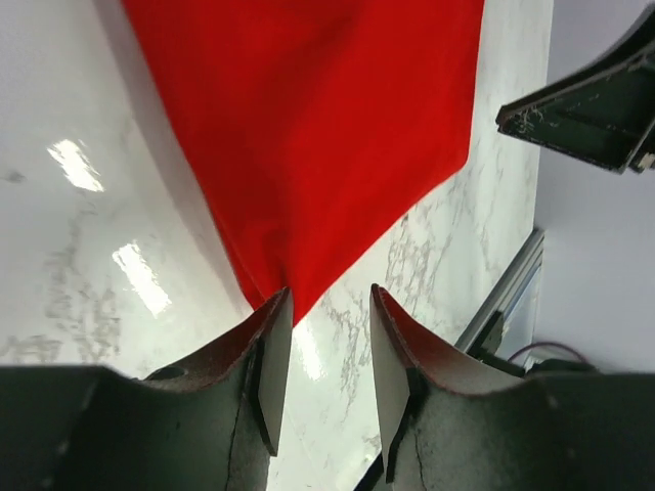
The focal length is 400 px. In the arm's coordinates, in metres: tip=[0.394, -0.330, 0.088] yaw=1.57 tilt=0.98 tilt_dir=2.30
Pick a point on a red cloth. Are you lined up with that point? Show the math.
Red cloth: pixel (319, 113)
Where the gripper would land if lowered straight down: (240, 265)
Error right in the picture ≈ 0.045 m
Error up in the picture ≈ 0.068 m
Picture right, in the arm's axes = (cos(yaw), sin(yaw)) = (cos(1.57), sin(1.57)) = (0.001, 1.000)
Picture up, in the arm's axes = (-sin(yaw), cos(yaw)) = (-1.000, 0.001)
Move = error right × picture right + error up × picture up = 0.045 × (0.001, 1.000) + 0.068 × (-1.000, 0.001) = (-0.068, 0.045) m
Goal = tip + move = (0.394, -0.330) + (-0.068, 0.045) = (0.326, -0.285) m
Distance to move = √((-0.068)² + 0.045²) = 0.082 m
Lined up (within 0.02 m)? 0.082 ≥ 0.02, so no
